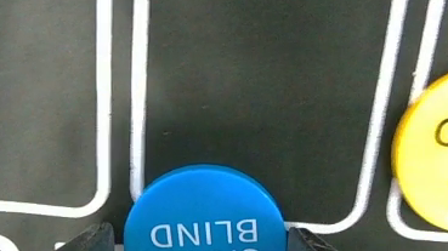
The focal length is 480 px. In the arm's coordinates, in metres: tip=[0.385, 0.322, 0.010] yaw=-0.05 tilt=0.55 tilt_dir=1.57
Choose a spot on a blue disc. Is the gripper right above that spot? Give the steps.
Blue disc: at (204, 227)
Where the gripper would land: (199, 236)
Gap right in the picture ~ 0.002 m
Gap up in the picture ~ 0.007 m
Picture right, in the arm's axes = (cos(yaw), sin(yaw)) = (cos(-0.05), sin(-0.05)) = (0.999, -0.050)
Picture up, in the arm's axes = (-sin(yaw), cos(yaw)) = (0.050, 0.999)
Move = gap right * picture right + gap up * picture up = 0.002 * (0.999, -0.050) + 0.007 * (0.050, 0.999) = (0.002, 0.007) m
Goal = tip + move = (0.385, 0.322) + (0.002, 0.007) = (0.387, 0.329) m
Distance to move = sqrt(0.002**2 + 0.007**2) = 0.007 m
Lined up (within 0.02 m)? 0.007 < 0.02, so yes
